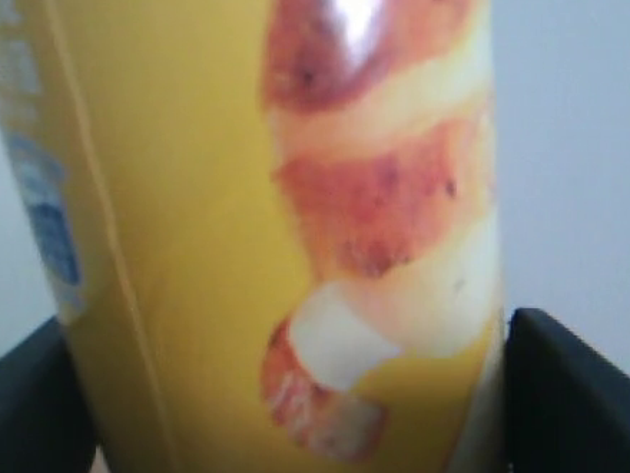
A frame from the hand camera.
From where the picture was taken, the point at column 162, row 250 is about 70 mm away.
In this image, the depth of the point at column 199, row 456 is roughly 80 mm.
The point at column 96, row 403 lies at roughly 85 mm from the camera.
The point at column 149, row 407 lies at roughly 80 mm from the camera.
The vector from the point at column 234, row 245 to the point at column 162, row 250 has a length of 7 mm.
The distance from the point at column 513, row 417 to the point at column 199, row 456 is 36 mm.
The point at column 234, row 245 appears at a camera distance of 69 mm.
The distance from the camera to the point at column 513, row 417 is 86 mm.
